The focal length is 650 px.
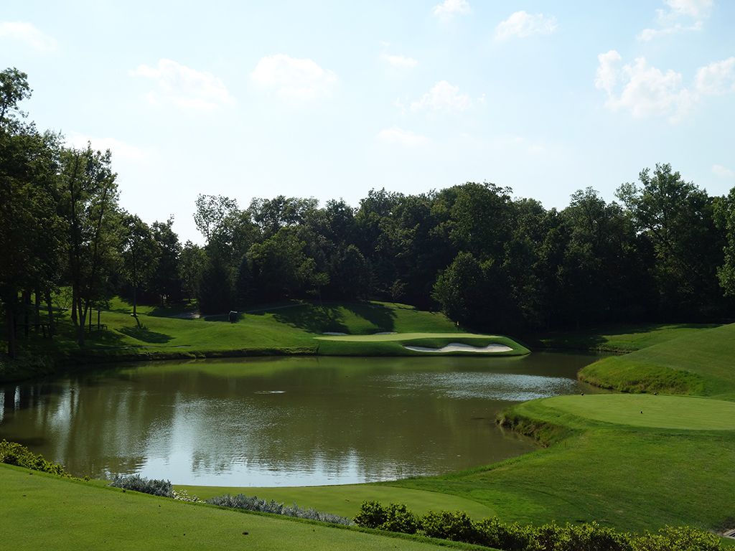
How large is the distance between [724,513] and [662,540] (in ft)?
22.4

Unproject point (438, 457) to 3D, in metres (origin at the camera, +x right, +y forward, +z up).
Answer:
(2.58, 23.69, -6.58)

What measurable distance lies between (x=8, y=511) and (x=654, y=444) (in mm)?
19878

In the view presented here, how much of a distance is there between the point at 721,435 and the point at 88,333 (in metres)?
54.0

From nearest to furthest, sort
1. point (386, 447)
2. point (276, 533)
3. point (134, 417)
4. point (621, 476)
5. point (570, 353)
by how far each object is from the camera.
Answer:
point (276, 533)
point (621, 476)
point (386, 447)
point (134, 417)
point (570, 353)

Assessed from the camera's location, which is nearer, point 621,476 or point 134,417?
point 621,476

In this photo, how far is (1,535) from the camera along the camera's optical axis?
888 centimetres

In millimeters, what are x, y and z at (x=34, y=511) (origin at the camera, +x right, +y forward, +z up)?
(-5179, 10172, -3663)

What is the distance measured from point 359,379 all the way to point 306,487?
28081mm

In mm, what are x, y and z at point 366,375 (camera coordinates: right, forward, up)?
(-78, 47688, -7293)

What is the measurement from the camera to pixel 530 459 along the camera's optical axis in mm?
22141

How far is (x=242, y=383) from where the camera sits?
42344 mm

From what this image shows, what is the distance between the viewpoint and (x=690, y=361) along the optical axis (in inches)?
1666

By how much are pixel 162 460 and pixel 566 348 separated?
60.8 m

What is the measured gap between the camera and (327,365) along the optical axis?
5428cm

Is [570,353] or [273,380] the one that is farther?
[570,353]

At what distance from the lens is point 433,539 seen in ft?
34.6

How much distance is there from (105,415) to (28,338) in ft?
92.2

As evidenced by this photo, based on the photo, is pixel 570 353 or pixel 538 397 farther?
pixel 570 353

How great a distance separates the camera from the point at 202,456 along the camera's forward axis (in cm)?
2283

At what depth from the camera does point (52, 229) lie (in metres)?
46.2

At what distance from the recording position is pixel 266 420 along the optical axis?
2953 centimetres

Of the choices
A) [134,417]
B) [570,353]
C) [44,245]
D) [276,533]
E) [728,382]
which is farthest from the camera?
[570,353]
